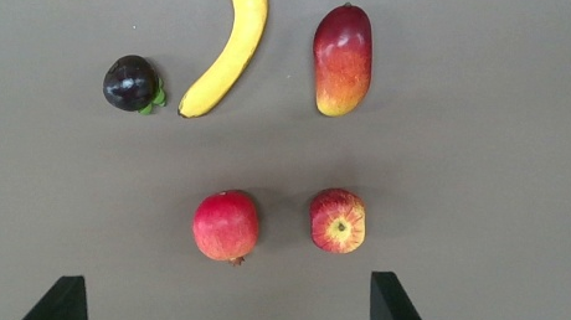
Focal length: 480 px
At what distance from the camera does the banana appear?
=> ~538 mm
At what distance from the camera does the small red-and-yellow apple at (x=337, y=208) appear?
=> ~535 mm
Is the small red-and-yellow apple at (x=337, y=208) sitting left or right of the fingertips?
=> right
The banana is the target. How far do I shift sideways and vertically to align?
=> left by 55 mm, up by 39 mm
